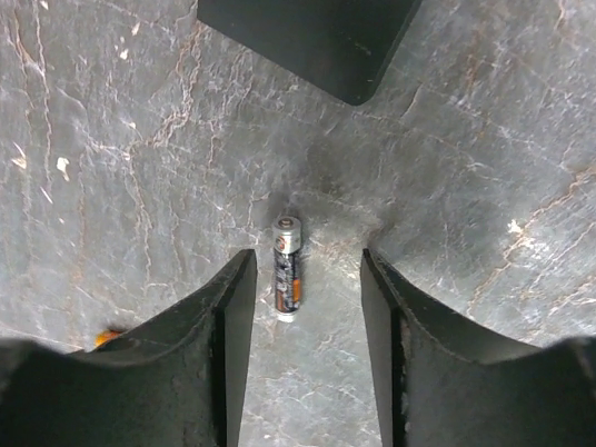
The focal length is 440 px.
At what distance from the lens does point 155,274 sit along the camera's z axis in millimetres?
199

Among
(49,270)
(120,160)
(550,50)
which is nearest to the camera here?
(550,50)

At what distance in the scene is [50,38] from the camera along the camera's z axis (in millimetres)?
155

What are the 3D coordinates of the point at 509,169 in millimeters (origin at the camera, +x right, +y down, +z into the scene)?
(60, -15, 119)

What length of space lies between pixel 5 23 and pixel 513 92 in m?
0.17

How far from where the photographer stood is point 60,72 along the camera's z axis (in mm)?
161

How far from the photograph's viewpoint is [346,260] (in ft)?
0.51

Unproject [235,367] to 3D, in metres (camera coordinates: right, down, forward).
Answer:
(-0.016, 0.036, 0.111)

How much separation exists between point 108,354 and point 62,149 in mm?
138

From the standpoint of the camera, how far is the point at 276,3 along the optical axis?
0.379 feet

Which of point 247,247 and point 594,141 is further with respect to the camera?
point 247,247

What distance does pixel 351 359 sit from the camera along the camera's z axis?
180 millimetres

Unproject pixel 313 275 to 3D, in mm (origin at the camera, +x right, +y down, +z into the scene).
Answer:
(6, 19, 165)

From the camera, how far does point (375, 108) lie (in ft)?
0.41

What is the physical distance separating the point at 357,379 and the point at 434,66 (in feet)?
0.43

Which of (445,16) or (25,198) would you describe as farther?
(25,198)

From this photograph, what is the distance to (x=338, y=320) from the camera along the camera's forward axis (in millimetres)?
172

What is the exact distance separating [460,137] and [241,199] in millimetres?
79

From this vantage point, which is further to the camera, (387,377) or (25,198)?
(25,198)

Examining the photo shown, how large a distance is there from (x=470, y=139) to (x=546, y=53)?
0.091ft

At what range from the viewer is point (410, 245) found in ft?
0.47

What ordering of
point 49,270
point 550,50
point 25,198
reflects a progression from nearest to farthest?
point 550,50 < point 25,198 < point 49,270

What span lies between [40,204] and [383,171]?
161 millimetres
